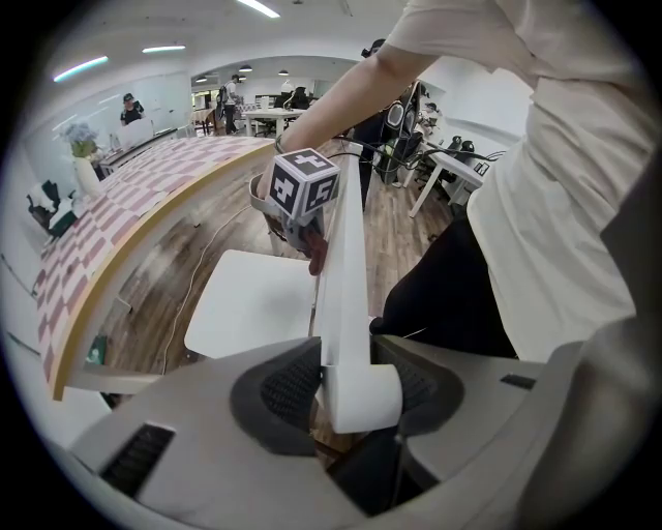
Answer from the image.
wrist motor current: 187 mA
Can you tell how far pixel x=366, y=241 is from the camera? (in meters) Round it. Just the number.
1.3
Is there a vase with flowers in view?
Yes, on the left.
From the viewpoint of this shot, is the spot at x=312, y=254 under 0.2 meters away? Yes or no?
No
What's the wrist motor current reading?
187 mA
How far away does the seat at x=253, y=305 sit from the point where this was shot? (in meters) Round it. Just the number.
0.5
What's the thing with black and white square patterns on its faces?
It's a cube with fiducial-style markers on it.
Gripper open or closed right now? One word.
Closed
